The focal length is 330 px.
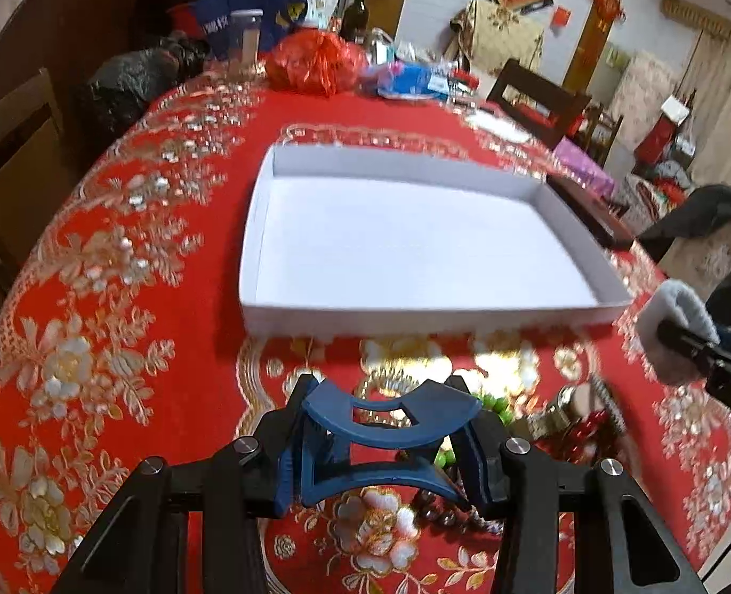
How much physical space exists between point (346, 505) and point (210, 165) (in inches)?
14.03

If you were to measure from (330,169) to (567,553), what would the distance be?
1.257ft

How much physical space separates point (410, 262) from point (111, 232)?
277mm

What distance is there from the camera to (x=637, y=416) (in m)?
0.20

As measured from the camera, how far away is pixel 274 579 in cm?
10.8

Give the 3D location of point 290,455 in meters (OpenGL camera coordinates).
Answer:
(-0.020, -0.040, -0.076)

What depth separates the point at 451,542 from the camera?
5.21 inches

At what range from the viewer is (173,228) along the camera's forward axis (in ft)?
0.82

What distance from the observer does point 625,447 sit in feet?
0.58

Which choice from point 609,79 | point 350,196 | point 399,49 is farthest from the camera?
point 609,79

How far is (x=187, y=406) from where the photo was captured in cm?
15.9

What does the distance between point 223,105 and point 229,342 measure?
0.49m

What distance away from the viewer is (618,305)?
0.23 m

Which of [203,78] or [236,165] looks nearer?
[236,165]

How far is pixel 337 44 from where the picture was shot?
52.4 centimetres

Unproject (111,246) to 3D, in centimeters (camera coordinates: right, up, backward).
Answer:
(-22.5, 4.6, -22.5)

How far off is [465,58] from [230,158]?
271.7cm

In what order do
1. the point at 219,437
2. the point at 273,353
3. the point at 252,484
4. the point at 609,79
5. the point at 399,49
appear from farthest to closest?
the point at 609,79
the point at 399,49
the point at 273,353
the point at 219,437
the point at 252,484

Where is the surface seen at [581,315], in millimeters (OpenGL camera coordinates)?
(182, -14, -234)

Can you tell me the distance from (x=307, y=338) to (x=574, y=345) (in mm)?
216

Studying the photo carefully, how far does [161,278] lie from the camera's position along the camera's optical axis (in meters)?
0.21

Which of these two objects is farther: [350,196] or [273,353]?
[350,196]

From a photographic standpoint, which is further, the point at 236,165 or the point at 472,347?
the point at 236,165
